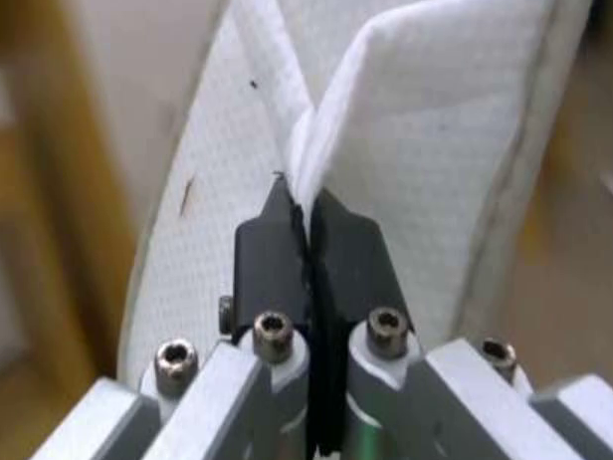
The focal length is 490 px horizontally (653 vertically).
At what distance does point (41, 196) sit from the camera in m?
0.69

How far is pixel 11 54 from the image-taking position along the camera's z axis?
0.60 meters

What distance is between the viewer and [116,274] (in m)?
0.62

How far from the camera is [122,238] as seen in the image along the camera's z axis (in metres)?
0.58

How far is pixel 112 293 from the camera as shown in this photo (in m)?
0.65

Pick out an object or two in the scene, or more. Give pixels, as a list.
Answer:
- slipper (414, 52)
